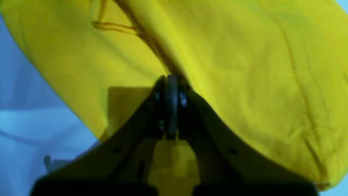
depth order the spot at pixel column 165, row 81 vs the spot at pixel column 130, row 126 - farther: The spot at pixel column 165, row 81
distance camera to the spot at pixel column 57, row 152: 12 cm
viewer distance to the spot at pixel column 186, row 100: 9 cm
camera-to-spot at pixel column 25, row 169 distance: 12 cm
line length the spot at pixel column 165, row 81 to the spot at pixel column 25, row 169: 14 cm
